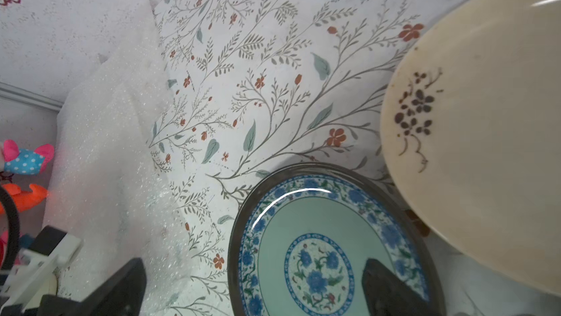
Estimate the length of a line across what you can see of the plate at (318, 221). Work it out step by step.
Physical size ≈ 14.9 cm
Opposite edges: (229, 258), (428, 253)
Size in pixels = √((428 - 229)² + (258 - 253)²) = 199 px
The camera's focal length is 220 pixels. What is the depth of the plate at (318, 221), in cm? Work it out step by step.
Depth = focal length · physical size / size in pixels = 220 · 14.9 / 199 = 16.5 cm
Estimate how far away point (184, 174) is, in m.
0.298
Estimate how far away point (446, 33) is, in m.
0.145
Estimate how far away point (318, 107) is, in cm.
20.3
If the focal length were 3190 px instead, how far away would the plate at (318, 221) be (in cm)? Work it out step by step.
Depth = focal length · physical size / size in pixels = 3190 · 14.9 / 199 = 238.8 cm
